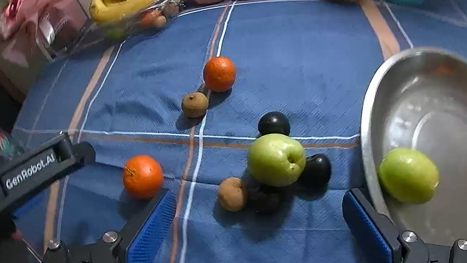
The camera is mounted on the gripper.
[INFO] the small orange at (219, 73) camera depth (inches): 8.0
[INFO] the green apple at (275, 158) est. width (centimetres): 3.9
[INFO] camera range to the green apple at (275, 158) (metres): 0.138
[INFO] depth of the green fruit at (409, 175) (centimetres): 12.5
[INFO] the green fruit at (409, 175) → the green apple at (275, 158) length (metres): 0.096
